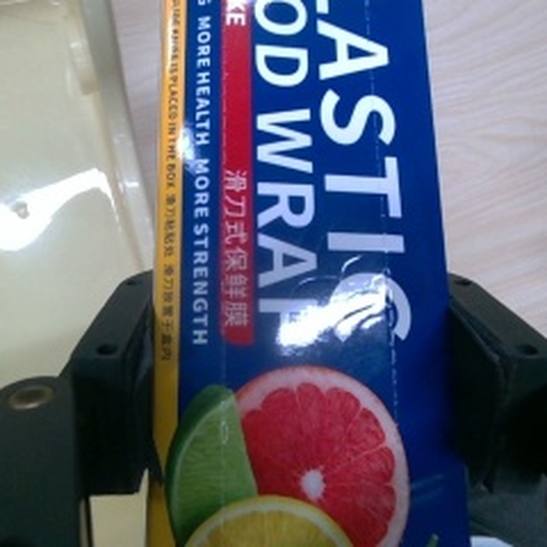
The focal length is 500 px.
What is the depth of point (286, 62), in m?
0.098
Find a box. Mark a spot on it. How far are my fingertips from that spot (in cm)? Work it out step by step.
Where the fingertips would meet: pixel (286, 306), depth ~ 11.4 cm
Box: pixel (301, 290), depth ~ 8.7 cm
Forward = object depth - fingertip depth = 8.7 - 11.4 = -2.7 cm
Right of the fingertips ~ 0.1 cm
Down from the fingertips ~ -0.5 cm
Distance = sqrt(forward**2 + right**2 + down**2) = sqrt((-2.7)**2 + 0.1**2 + (-0.5)**2) = 2.7 cm
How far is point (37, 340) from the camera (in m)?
0.351
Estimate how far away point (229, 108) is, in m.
0.094
